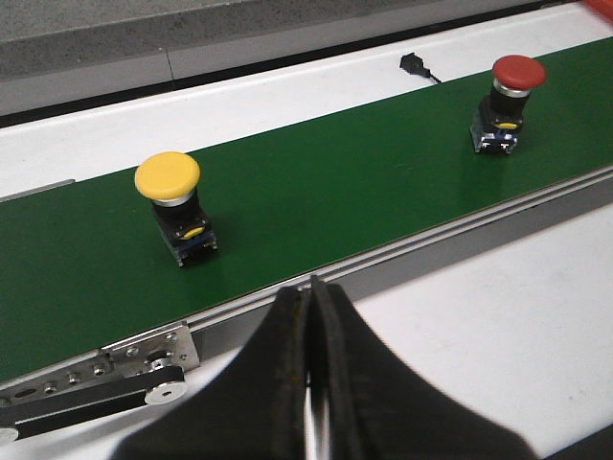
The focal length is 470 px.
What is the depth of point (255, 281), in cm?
31.9
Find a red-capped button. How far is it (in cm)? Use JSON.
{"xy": [518, 72], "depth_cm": 34.4}
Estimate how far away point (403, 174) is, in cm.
38.1
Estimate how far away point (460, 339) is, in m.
0.364
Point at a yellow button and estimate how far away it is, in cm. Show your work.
Location: (167, 176)
Edge pixels: (135, 175), (199, 175)
Apparent size = 199 - 135 = 64 px
Physical size ≈ 3.7 cm
Distance from the camera = focal length × physical size / apparent size = 470 × 3.7 / 64 = 27.2 cm
